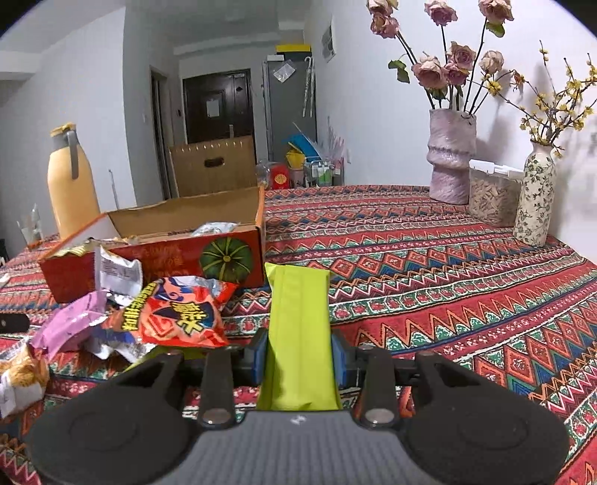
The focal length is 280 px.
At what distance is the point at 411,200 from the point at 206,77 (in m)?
4.809

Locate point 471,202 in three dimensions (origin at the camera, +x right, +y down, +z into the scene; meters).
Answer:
(0.385, -0.149, 0.522)

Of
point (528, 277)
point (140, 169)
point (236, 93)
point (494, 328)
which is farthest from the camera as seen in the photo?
point (236, 93)

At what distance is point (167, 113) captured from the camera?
335.0 centimetres

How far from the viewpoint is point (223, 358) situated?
0.086 m

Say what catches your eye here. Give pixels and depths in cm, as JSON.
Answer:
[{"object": "lime-green snack packet", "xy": [299, 328], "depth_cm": 13.6}, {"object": "red cardboard box", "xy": [168, 261], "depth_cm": 28.3}, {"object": "table", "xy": [466, 284], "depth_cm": 29.3}, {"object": "orange-red chip bag", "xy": [175, 313], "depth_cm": 19.7}]

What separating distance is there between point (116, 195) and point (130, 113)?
90.7 centimetres

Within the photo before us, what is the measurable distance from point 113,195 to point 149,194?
53.2 cm

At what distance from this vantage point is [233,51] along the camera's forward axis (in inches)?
139.40

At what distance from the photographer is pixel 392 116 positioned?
1.127 metres

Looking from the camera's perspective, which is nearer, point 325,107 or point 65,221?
point 65,221

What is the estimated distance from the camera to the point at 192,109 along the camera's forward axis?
4.002 m

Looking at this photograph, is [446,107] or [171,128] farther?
[171,128]

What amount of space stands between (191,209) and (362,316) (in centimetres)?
37.7

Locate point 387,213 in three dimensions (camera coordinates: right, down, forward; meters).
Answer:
(0.180, -0.113, 0.542)

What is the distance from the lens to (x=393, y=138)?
1178 millimetres

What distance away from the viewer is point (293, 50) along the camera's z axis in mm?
2493

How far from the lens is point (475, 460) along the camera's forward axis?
0.115 feet
